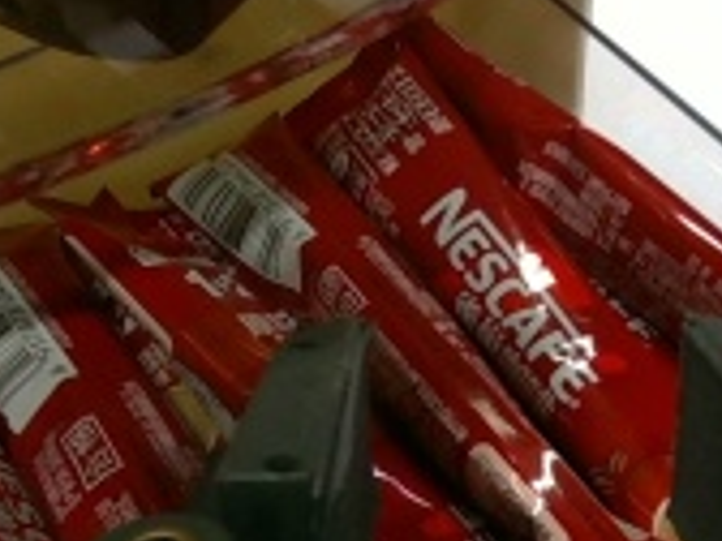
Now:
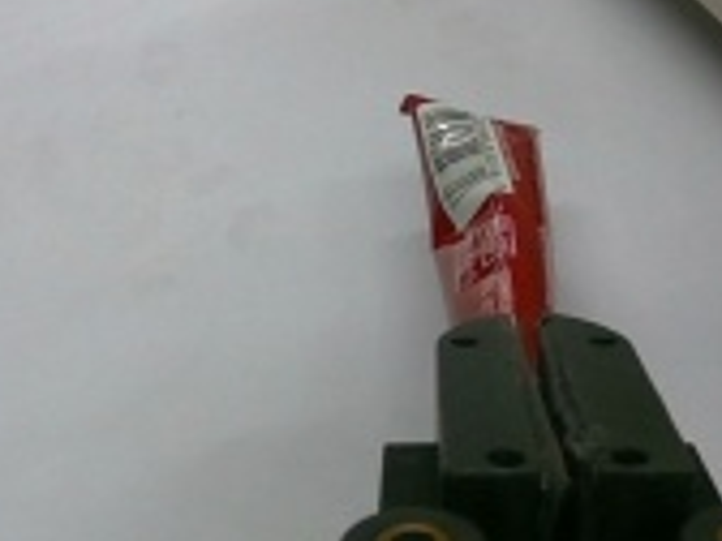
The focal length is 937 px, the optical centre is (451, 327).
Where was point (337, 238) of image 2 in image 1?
out of view
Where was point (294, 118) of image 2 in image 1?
out of view
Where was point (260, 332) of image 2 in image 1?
out of view
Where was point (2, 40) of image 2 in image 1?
out of view
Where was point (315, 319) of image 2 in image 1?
out of view
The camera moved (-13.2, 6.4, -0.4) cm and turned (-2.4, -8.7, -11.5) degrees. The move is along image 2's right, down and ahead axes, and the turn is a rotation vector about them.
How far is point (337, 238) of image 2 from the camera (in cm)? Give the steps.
Match in image 1: out of view, so can't triangulate
Depth by eye ≈ 18.9 cm
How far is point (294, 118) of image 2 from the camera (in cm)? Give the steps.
Match in image 1: out of view, so can't triangulate
Depth by eye ≈ 21.4 cm
